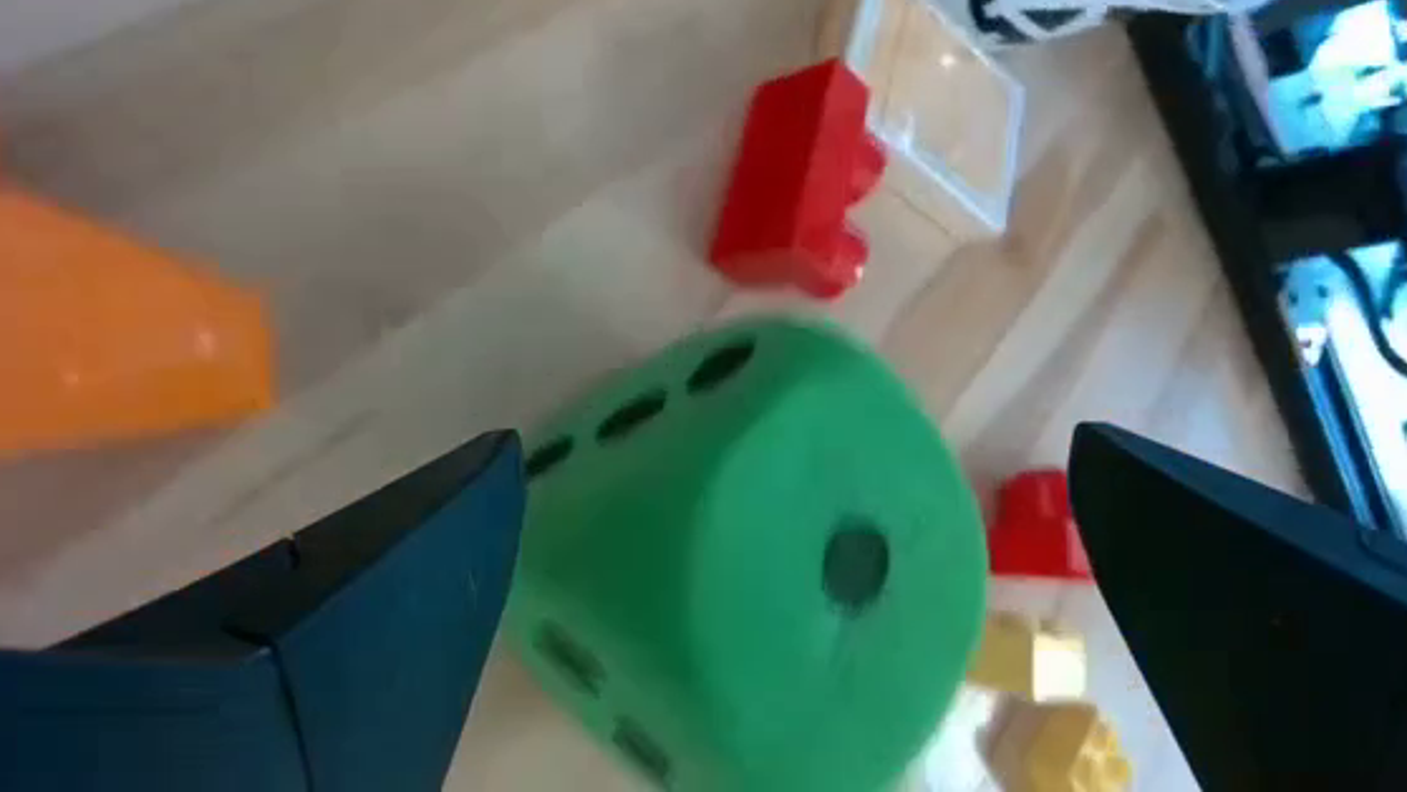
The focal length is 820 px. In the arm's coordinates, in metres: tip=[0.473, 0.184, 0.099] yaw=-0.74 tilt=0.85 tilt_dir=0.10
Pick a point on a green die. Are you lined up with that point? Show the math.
Green die: pixel (770, 513)
Spot straight below the gripper: (687, 484)
Error right in the picture ≈ 0.015 m
Error up in the picture ≈ -0.004 m
Picture right, in the arm's axes = (cos(yaw), sin(yaw)) = (cos(-0.74), sin(-0.74)) = (0.738, -0.674)
Picture up, in the arm's axes = (-sin(yaw), cos(yaw)) = (0.674, 0.738)
Move = error right × picture right + error up × picture up = 0.015 × (0.738, -0.674) + (-0.004) × (0.674, 0.738) = (0.008, -0.013) m
New position = tip + move = (0.473, 0.184) + (0.008, -0.013) = (0.481, 0.171) m
Distance to move = √(0.008² + (-0.013)²) = 0.015 m
Lined up (within 0.02 m)? 0.015 < 0.02, so yes
